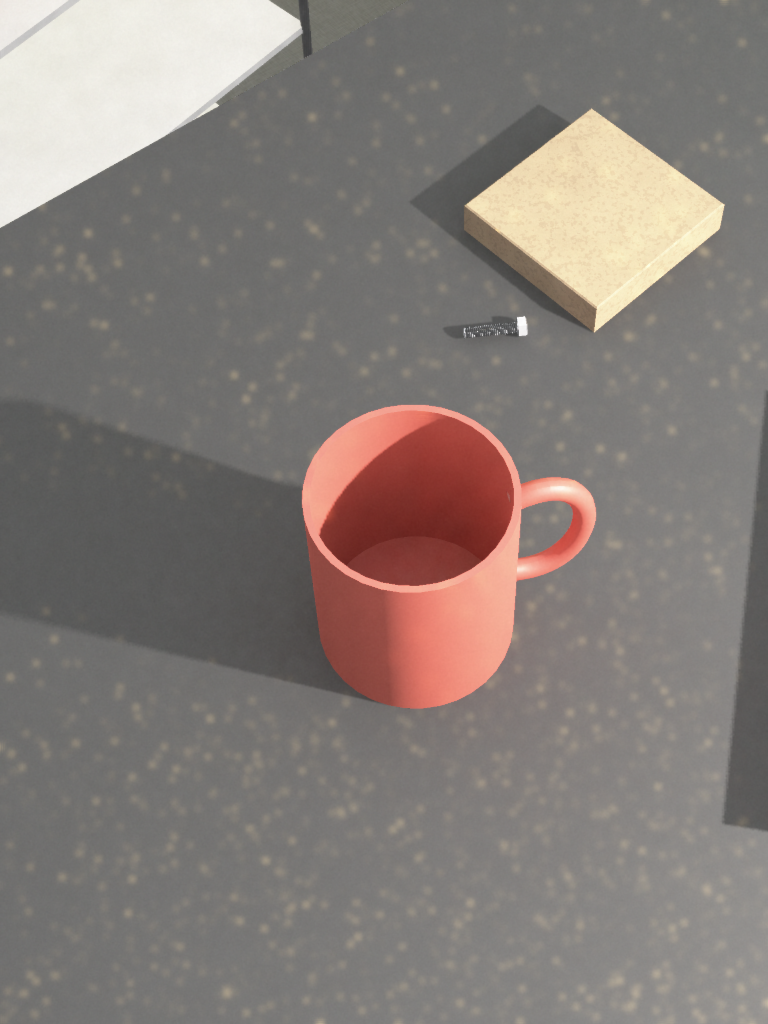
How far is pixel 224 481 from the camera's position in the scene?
0.874 m

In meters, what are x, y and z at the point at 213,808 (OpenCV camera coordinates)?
(-0.074, 0.129, 0.788)

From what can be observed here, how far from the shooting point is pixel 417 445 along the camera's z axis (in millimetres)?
782

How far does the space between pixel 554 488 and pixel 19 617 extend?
0.261 meters

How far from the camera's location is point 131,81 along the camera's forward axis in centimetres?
190.5

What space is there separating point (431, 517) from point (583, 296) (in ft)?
0.488

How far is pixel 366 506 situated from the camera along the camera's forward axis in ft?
2.675

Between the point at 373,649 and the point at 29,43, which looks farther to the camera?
the point at 29,43

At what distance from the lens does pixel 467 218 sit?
0.937 m

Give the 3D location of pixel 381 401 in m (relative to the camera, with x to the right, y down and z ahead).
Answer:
(-0.001, -0.055, 0.895)

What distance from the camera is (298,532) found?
85.8 cm

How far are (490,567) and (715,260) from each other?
0.289 metres

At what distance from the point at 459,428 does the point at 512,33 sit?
0.351 metres

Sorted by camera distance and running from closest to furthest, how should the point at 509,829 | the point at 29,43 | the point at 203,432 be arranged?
the point at 509,829 < the point at 203,432 < the point at 29,43

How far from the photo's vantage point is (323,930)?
2.491ft

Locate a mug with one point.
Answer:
(419,530)

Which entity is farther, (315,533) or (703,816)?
(703,816)

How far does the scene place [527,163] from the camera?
3.094ft
